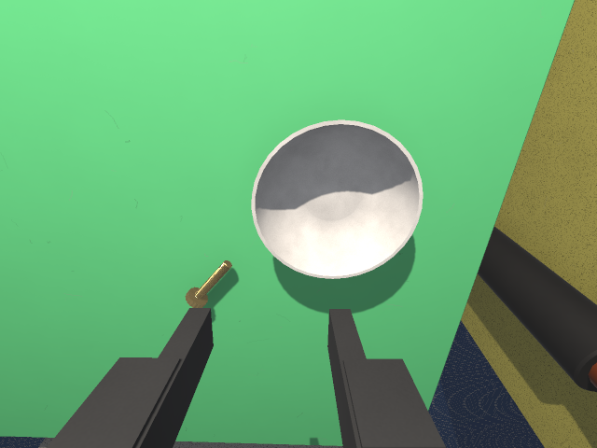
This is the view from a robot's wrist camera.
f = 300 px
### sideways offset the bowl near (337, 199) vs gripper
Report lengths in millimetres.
50 millimetres to the right

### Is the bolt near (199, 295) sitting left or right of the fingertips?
Left

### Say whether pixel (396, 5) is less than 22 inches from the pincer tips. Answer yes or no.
Yes

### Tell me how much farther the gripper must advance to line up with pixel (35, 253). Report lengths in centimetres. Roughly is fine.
Approx. 19 centimetres

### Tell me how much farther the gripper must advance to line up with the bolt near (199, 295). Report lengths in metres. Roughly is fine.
Approx. 0.18 metres

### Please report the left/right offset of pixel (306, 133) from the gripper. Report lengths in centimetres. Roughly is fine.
2 centimetres to the right

